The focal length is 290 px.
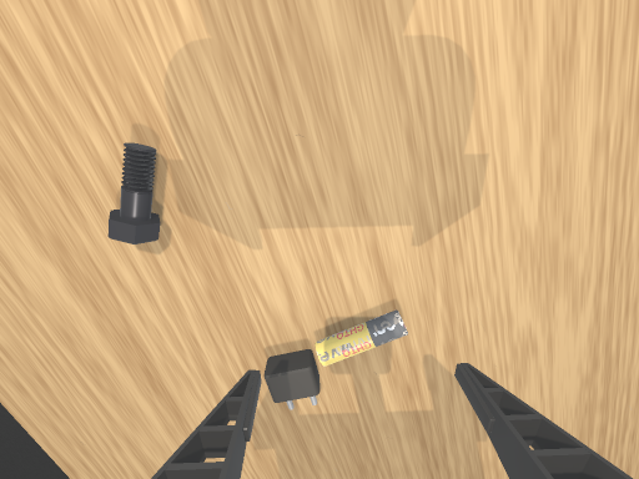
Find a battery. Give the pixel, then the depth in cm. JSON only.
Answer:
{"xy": [361, 338], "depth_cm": 19.8}

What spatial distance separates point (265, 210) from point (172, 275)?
0.081 m

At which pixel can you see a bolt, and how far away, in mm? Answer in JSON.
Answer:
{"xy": [136, 198], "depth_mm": 159}

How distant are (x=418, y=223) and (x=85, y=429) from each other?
32.4 cm

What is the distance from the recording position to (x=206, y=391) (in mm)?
233

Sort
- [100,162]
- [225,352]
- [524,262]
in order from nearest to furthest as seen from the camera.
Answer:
1. [100,162]
2. [524,262]
3. [225,352]

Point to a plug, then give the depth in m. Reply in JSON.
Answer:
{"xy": [292, 377], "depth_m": 0.202}

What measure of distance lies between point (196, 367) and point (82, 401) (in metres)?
0.103

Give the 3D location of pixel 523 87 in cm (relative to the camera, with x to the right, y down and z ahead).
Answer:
(11.5, -8.6, 16.1)

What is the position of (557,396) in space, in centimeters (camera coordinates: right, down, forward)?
(20.2, 13.3, 24.2)

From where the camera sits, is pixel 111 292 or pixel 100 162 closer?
pixel 100 162

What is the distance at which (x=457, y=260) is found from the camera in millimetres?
197

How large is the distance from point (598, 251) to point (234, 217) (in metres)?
0.249

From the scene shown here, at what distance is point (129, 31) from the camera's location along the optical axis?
14.9cm

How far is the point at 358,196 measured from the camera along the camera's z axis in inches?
7.11

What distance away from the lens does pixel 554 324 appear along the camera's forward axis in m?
0.217

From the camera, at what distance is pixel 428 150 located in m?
0.172

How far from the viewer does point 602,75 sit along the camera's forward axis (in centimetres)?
16.0

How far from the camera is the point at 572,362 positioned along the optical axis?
9.05 inches

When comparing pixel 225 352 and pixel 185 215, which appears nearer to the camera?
pixel 185 215
